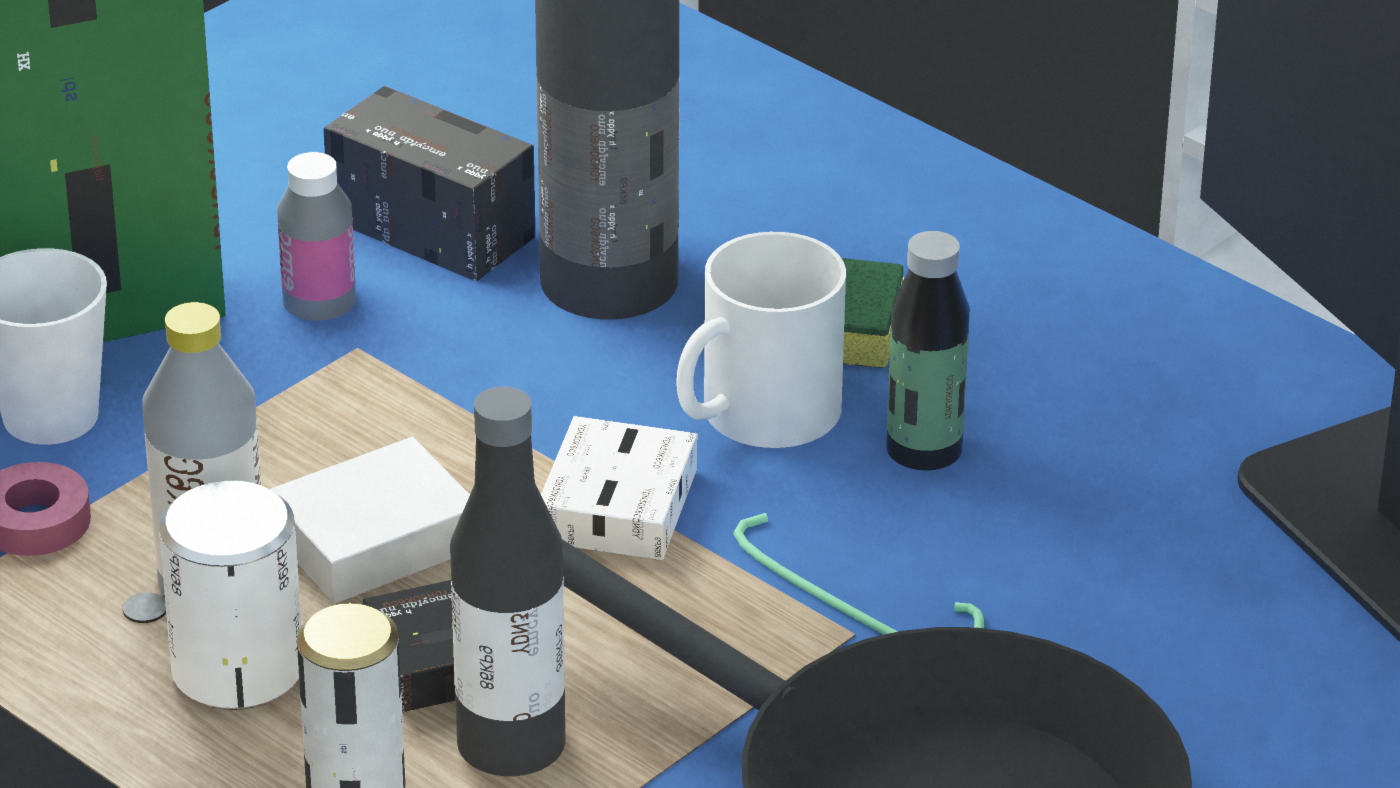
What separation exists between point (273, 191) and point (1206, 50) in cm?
117.5

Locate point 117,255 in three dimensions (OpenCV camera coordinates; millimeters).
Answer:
(-358, -85, 2630)

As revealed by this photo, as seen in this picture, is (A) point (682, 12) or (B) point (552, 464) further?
(A) point (682, 12)

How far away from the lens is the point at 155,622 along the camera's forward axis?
96.07 inches

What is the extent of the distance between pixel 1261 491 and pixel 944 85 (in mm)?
1633

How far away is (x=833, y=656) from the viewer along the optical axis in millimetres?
2353

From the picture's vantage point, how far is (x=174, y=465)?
7.836 feet

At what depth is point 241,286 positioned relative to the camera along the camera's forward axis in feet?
8.90

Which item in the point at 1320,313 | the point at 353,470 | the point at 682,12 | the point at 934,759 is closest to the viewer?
the point at 934,759

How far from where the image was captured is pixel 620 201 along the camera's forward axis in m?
2.63

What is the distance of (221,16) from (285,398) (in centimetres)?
45.8

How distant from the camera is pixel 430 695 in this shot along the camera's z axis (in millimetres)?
2377

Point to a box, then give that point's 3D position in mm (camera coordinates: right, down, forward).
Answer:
(374, 518), at (-188, 72, 2469)

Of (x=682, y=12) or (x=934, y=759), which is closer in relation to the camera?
(x=934, y=759)

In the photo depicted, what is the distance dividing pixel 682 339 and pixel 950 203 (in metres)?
0.23

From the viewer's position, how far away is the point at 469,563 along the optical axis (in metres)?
2.26

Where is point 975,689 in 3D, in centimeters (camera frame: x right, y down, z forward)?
(15.3, 16.4, 237.4)

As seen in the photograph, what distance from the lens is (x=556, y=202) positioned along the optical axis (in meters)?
2.65
